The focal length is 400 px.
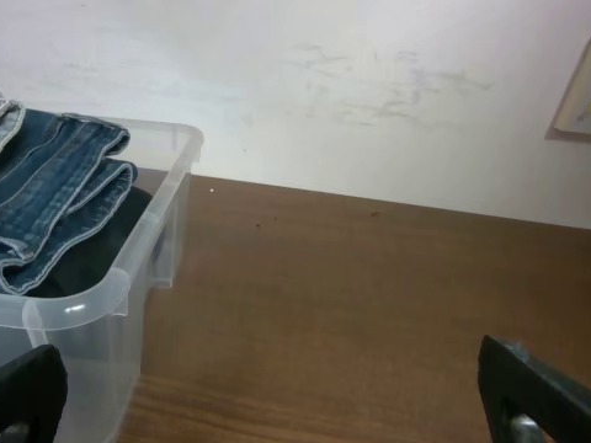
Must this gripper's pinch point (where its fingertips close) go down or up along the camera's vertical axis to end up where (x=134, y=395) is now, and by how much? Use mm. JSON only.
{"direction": "down", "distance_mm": 89}

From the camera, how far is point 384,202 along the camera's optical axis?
0.63 m

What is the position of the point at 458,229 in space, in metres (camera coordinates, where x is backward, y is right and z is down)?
(-0.588, 0.228, 0.011)

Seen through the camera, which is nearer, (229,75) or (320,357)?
(320,357)

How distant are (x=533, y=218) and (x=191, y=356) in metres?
0.57

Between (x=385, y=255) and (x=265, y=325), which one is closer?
(x=265, y=325)

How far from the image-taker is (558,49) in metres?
0.53

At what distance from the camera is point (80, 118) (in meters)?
0.33

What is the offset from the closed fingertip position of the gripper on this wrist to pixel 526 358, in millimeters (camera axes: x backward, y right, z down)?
(14, 54, -8)

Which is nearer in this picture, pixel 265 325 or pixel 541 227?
pixel 265 325

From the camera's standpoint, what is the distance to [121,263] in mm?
185

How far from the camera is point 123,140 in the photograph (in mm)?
336

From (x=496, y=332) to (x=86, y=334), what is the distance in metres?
0.37

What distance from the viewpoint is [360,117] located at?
1.912 ft

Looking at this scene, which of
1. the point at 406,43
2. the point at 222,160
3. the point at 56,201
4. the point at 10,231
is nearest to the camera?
the point at 10,231

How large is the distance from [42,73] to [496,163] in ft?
2.25

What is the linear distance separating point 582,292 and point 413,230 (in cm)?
19.7

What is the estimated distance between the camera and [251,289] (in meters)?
0.40

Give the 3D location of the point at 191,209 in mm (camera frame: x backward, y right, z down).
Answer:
(-528, -141, -16)

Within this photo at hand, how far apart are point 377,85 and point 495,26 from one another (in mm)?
154

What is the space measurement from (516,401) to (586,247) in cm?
62.6

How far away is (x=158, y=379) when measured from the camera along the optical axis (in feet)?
0.94

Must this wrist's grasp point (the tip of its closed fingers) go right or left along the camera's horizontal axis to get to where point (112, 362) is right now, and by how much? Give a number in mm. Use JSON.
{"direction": "left", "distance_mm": 95}

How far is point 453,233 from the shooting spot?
57.4cm

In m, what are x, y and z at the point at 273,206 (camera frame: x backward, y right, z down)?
(-0.570, -0.032, -0.022)

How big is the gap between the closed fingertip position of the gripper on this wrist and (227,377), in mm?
227

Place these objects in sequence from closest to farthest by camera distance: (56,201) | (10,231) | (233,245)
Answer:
(10,231)
(56,201)
(233,245)
